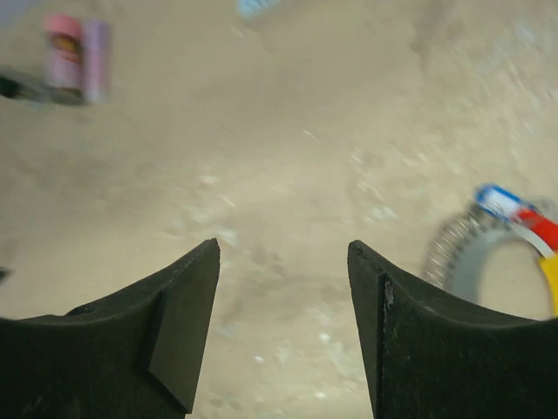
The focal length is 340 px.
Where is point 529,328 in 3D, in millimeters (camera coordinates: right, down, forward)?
(30, 14, 42)

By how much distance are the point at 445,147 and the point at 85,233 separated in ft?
1.510

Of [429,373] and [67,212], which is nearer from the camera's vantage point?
[429,373]

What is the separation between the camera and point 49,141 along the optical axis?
52.3 centimetres

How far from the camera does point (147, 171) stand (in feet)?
1.421

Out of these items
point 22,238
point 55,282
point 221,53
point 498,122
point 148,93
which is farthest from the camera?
point 22,238

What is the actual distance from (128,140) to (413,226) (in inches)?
14.61

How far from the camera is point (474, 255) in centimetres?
27.9

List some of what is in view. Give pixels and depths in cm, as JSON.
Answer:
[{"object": "keys", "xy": [499, 199], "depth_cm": 27.1}, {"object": "pink tube", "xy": [69, 48], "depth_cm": 47.4}]

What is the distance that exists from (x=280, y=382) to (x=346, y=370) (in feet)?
0.230

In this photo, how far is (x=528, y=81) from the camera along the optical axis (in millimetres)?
274

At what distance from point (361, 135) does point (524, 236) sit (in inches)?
6.27

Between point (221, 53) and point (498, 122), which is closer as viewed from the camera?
point (498, 122)

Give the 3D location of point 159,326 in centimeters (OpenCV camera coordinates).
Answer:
(-3.0, 2.7, 8.3)

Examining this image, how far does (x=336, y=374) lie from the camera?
1.040 ft

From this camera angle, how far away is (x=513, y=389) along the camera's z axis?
4.9cm

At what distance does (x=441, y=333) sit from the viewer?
0.209 feet

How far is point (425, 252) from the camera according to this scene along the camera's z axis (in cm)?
29.5
